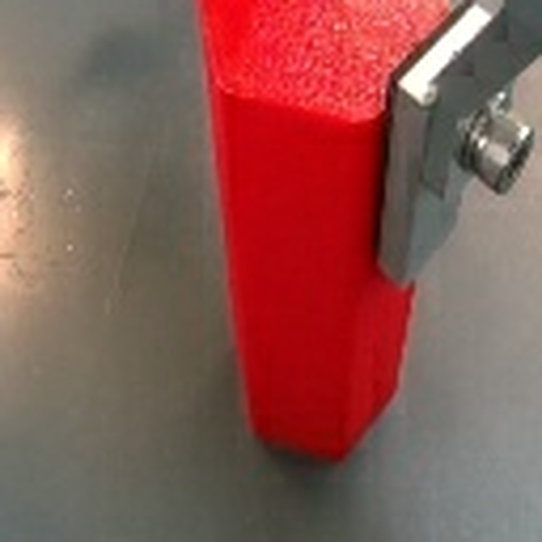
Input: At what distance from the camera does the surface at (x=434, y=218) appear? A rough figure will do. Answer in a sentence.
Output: Looking through the camera, the surface at (x=434, y=218) is about 13 cm away.
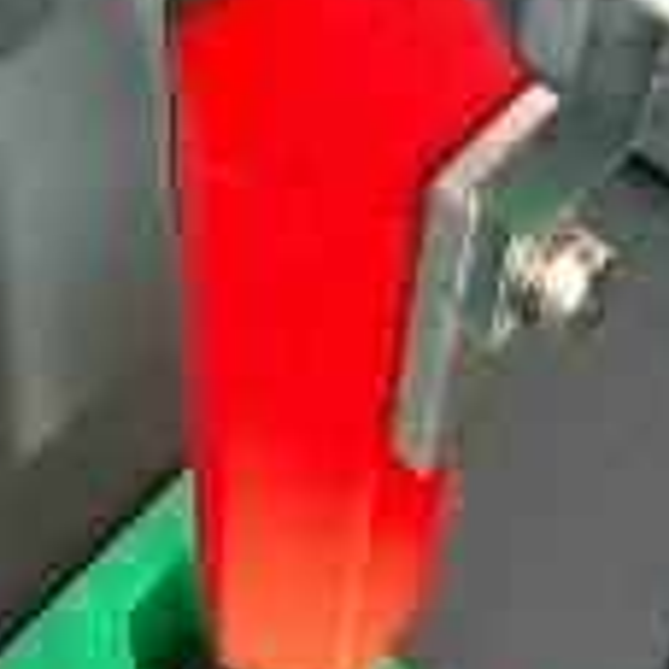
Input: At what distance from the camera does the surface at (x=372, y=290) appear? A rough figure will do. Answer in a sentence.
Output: Looking through the camera, the surface at (x=372, y=290) is about 12 cm away.
